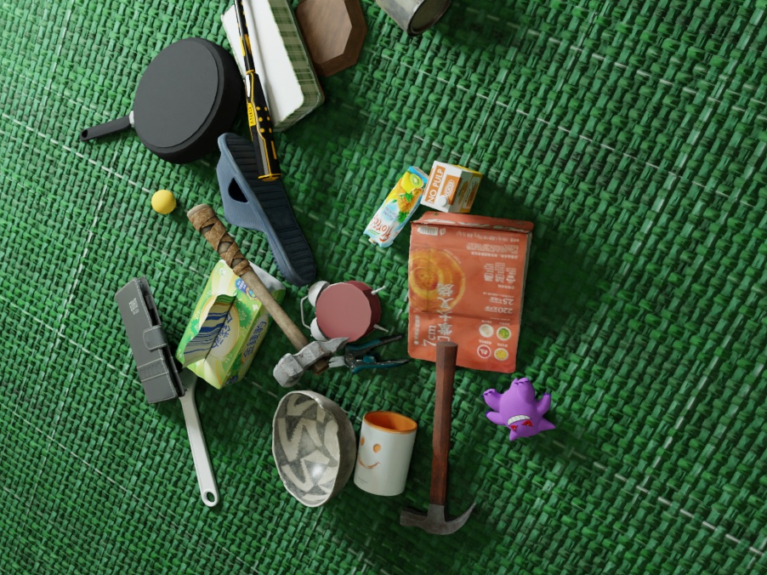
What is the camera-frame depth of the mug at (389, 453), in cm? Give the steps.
Edges: (393, 412), (376, 495)
Real size across the line of sight ≈ 12.9 cm
Size in pixels = sqrt((393 - 376)^2 + (495 - 412)^2) = 85 px
Focal length ≈ 780 px
Depth = focal length * real size / size in pixels = 780 * 12.9 / 85 = 118.4 cm
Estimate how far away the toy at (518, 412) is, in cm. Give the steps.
Edges: (485, 415), (550, 399)
Real size across the line of sight ≈ 9.5 cm
Size in pixels = sqrt((550 - 485)^2 + (415 - 399)^2) = 67 px
Depth = focal length * real size / size in pixels = 780 * 9.5 / 67 = 110.6 cm
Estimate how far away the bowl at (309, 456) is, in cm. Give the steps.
Edges: (312, 391), (312, 507)
Real size across the line of sight ≈ 18.1 cm
Size in pixels = 507 - 391 = 116 px
Depth = focal length * real size / size in pixels = 780 * 18.1 / 116 = 121.7 cm
